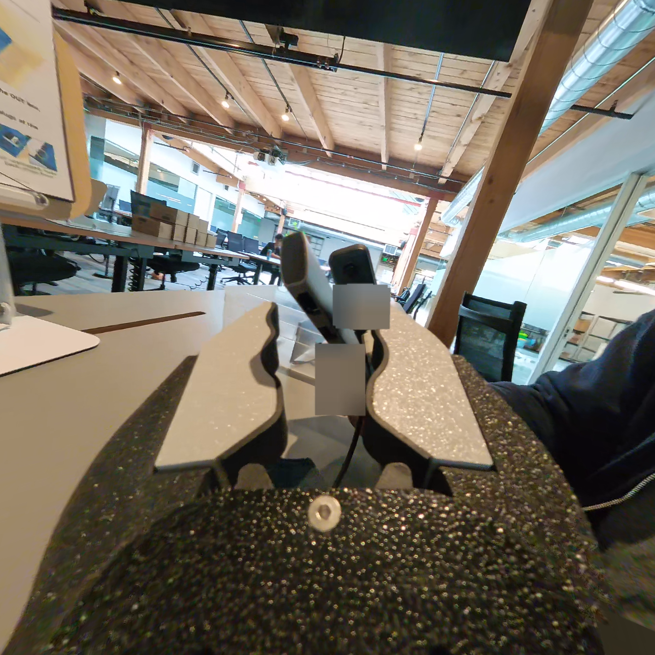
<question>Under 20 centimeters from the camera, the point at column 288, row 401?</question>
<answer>no</answer>
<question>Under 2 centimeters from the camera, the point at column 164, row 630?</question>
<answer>no</answer>
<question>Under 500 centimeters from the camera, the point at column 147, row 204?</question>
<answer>yes</answer>
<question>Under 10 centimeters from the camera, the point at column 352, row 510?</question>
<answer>yes</answer>
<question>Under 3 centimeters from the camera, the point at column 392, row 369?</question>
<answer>no</answer>
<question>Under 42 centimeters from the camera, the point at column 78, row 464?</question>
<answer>yes</answer>
